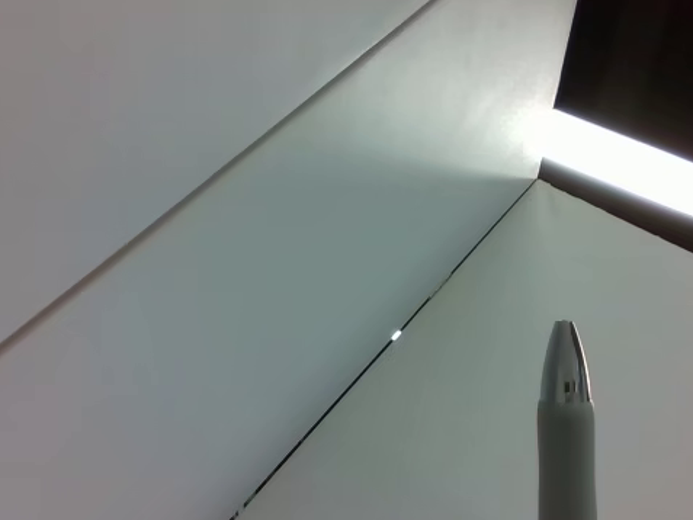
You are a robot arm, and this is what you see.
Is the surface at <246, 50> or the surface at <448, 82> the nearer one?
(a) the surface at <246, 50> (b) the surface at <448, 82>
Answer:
(a) the surface at <246, 50>
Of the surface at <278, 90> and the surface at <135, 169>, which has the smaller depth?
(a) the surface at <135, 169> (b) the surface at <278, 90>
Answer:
(a) the surface at <135, 169>
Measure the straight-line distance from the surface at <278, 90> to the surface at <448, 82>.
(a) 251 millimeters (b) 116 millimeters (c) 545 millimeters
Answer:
(a) 251 millimeters
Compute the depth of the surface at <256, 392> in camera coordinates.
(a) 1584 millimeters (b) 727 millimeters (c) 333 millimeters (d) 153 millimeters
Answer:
(b) 727 millimeters
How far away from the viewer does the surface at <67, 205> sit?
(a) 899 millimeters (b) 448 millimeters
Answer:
(b) 448 millimeters
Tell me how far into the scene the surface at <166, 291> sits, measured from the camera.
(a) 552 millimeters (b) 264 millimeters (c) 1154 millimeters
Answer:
(a) 552 millimeters
